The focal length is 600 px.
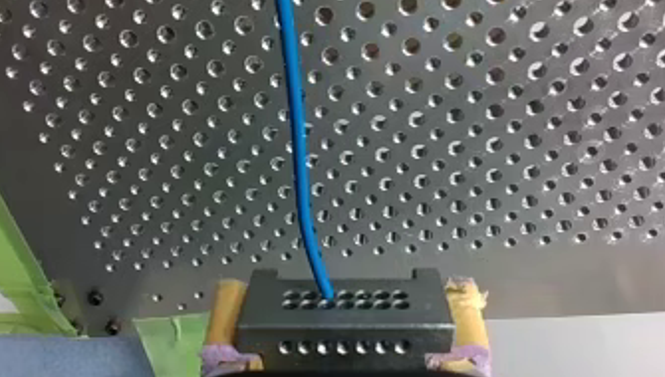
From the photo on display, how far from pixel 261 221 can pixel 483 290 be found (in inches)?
5.92

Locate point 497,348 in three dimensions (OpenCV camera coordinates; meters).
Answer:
(0.115, 0.112, 0.413)

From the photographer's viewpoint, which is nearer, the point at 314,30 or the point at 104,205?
the point at 314,30

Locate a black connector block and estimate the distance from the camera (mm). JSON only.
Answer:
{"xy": [336, 308], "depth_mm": 112}

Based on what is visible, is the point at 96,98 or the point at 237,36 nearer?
the point at 237,36

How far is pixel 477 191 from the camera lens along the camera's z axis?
34.5 centimetres

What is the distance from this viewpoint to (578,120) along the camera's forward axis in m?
0.312

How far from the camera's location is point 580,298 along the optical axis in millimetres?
380

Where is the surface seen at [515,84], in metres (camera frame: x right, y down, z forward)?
(0.092, -0.053, 0.305)

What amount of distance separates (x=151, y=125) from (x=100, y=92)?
0.031 m

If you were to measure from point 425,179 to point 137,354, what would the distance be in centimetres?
26.3

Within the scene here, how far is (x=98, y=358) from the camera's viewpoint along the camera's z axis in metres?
0.457

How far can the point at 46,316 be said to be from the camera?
43.1 cm

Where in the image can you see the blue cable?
[300,139]

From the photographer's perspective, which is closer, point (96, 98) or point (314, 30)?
point (314, 30)

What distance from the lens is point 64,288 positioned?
0.416 meters

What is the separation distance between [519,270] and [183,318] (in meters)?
0.231

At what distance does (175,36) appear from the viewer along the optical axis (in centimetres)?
30.4

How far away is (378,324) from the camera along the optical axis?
0.108 metres
